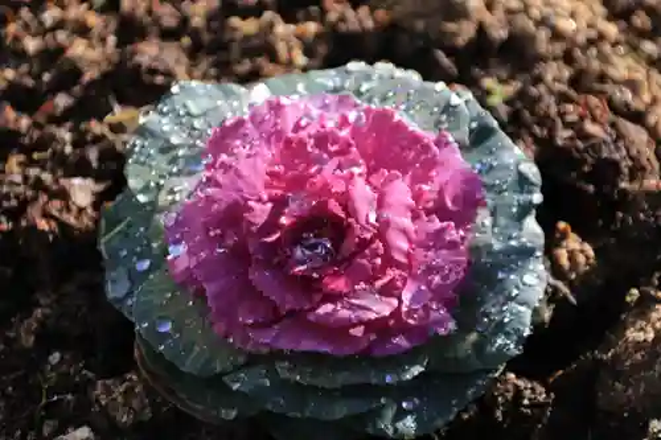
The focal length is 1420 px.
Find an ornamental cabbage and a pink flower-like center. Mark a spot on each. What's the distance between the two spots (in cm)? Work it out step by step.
Ornamental cabbage: pixel (327, 253), depth: about 60.4 cm
Pink flower-like center: pixel (328, 227), depth: about 60.7 cm
Offset across the image: about 1.1 cm
Depth offset = 60.7 - 60.4 = 0.3 cm
Total distance = sqrt(offset across the image^2 + depth offset^2) = sqrt(1.1^2 + 0.3^2) = 1.1 cm
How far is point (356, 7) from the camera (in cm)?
81.9
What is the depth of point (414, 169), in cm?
63.4
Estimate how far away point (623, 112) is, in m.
0.791
